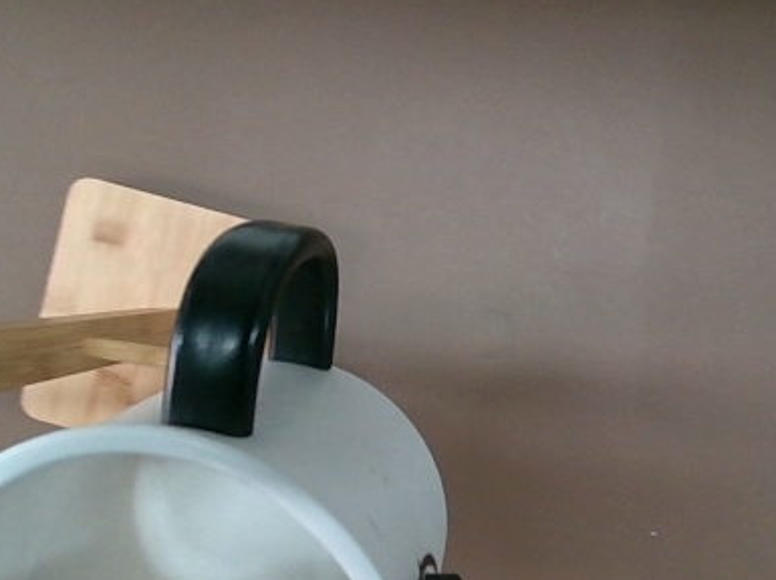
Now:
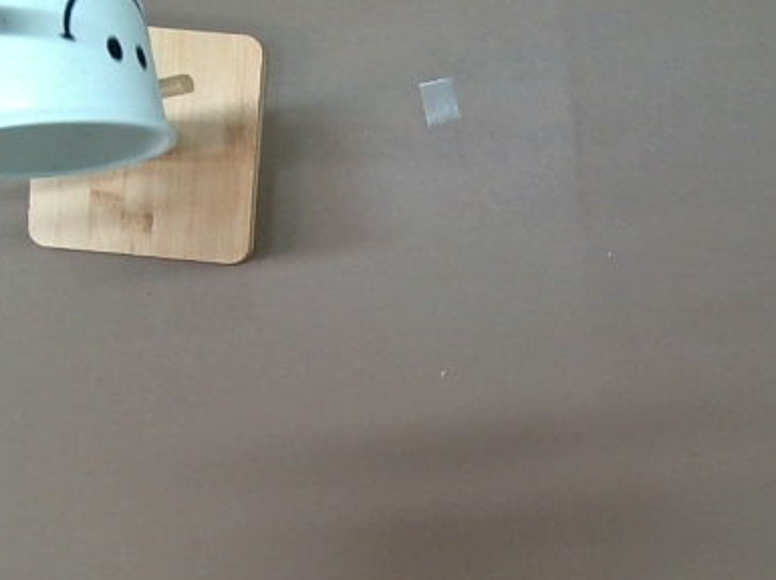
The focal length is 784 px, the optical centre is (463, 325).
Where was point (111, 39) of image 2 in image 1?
moved
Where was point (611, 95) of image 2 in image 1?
[685, 364]
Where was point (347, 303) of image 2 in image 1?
hidden
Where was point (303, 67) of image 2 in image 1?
[353, 275]
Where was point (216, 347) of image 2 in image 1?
hidden
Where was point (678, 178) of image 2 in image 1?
[742, 465]
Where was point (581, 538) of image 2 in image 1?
out of view
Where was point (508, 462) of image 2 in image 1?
out of view
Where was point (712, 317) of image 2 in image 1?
out of view
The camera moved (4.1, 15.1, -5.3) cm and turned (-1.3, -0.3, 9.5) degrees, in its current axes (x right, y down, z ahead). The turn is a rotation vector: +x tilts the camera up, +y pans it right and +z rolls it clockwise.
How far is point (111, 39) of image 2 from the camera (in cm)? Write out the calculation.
Same point in image 1: it moved, so can't triangulate
Depth by eye ≈ 28.3 cm
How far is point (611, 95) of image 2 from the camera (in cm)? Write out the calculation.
Same point in image 1: (685, 364)
Lens distortion: small
Without the rotation = (685, 364) rotated by (1.3, 0.3, -9.5) degrees = (691, 309)
Parallax in y = 309 − 95 = 214 px
Pixels from centre = 309 − 325 = -16 px
Depth = (focal length × move down − pixels from centre × move ahead) / parallax = (784 × 15.1 − (-16) × (-5.3)) / 214 = (11838.4 − 84.8) / 214 = 11753.6 / 214 = 54.9 cm
